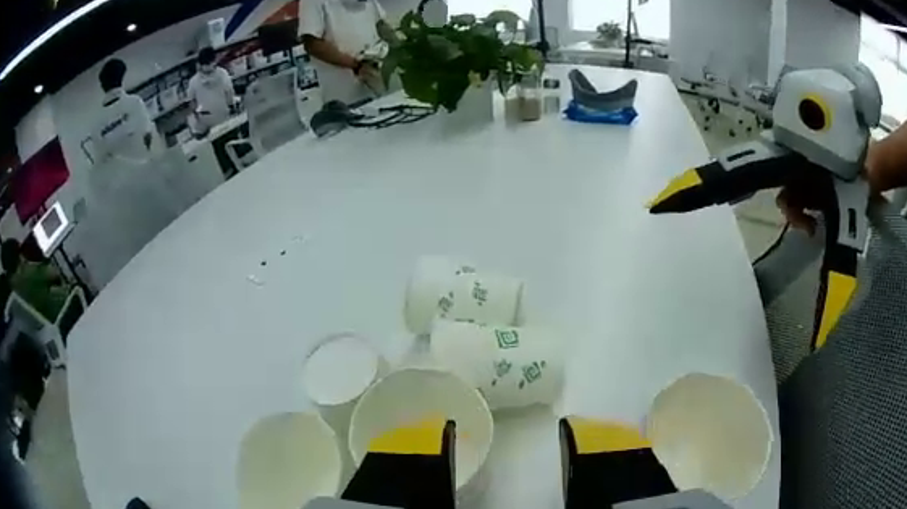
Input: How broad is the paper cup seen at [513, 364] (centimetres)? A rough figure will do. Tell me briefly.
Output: Around 5 cm, I'd say.
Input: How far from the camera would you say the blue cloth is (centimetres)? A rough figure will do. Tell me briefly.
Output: It's roughly 76 cm from the lens.
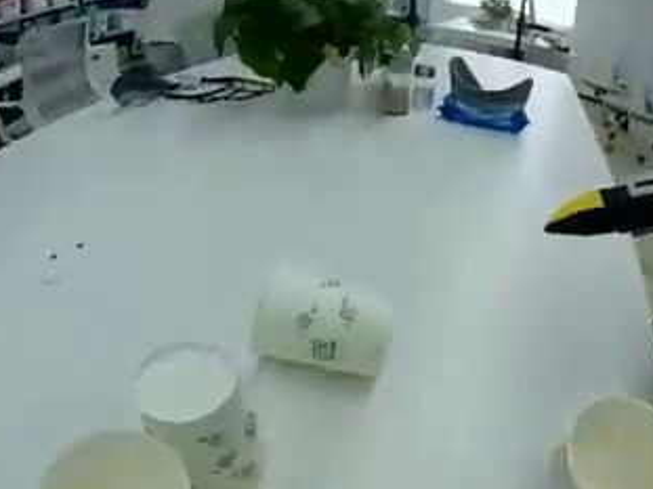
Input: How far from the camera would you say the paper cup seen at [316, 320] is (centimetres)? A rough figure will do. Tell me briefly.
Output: It's roughly 28 cm from the lens.
